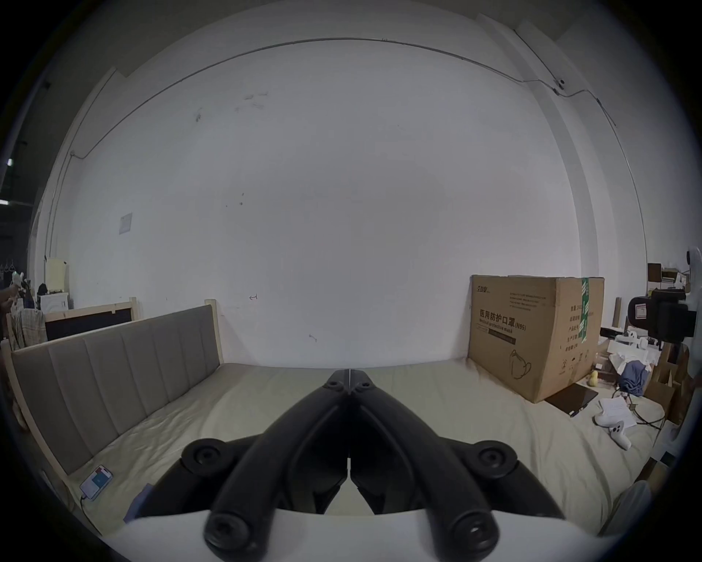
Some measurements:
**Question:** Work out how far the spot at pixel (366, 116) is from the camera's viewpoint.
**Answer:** 41.7 inches.

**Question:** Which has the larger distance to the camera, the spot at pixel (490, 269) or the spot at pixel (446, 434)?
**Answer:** The spot at pixel (490, 269).

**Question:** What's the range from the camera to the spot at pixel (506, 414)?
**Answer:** 19.9 inches.

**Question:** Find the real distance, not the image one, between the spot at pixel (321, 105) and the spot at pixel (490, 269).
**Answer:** 60.2 inches.

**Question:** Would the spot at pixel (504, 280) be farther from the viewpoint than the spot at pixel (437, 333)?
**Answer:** No.

